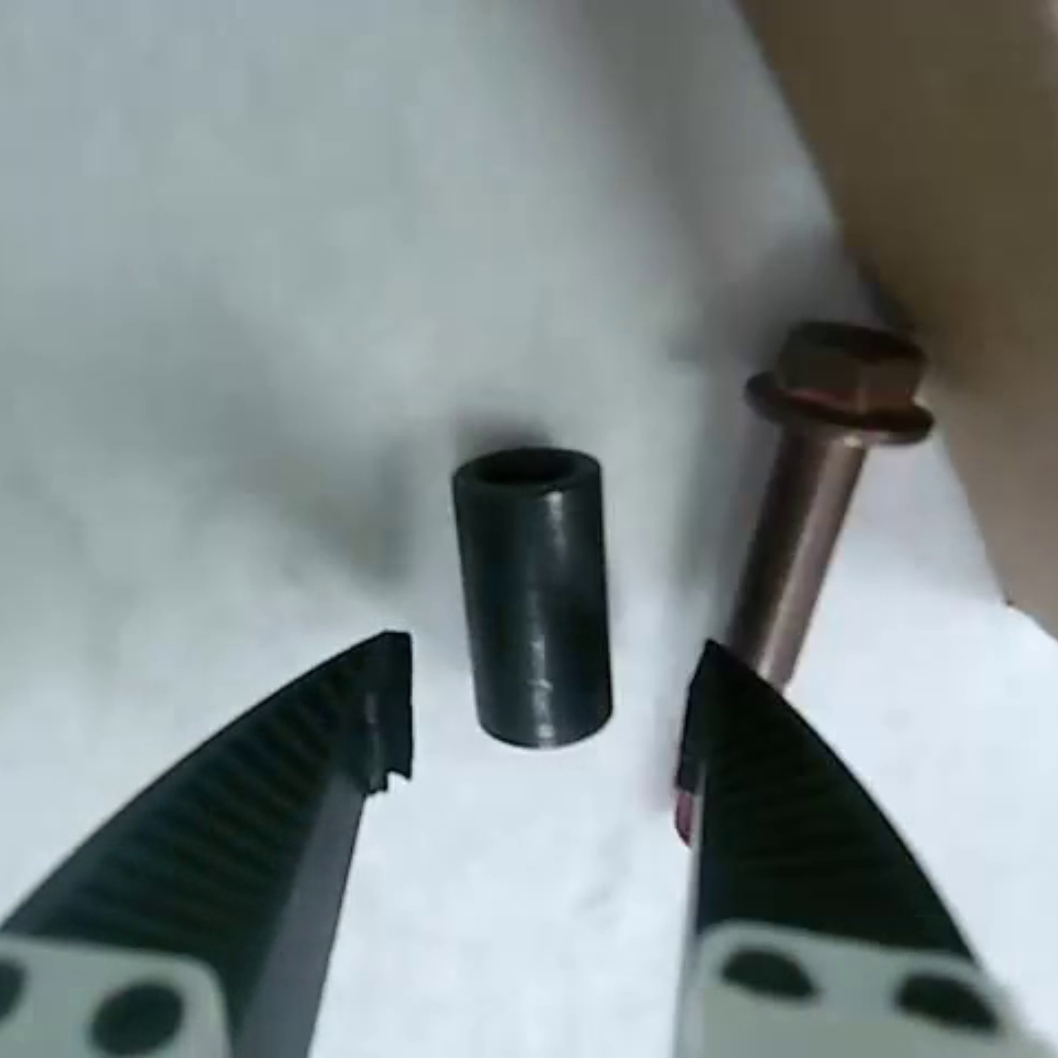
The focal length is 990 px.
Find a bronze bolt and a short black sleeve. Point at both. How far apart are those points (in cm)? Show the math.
Bronze bolt: at (807, 527), depth ≈ 12.3 cm
Short black sleeve: at (534, 591), depth ≈ 11.6 cm
Difference across the image ≈ 3.5 cm
Depth difference = 12.3 - 11.6 = 0.7 cm
Total distance = √(difference across the image² + depth difference²) = √(3.5² + 0.7²) = 3.6 cm
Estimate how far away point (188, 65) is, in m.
0.11
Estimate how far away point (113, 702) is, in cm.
13.8
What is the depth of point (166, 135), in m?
0.11
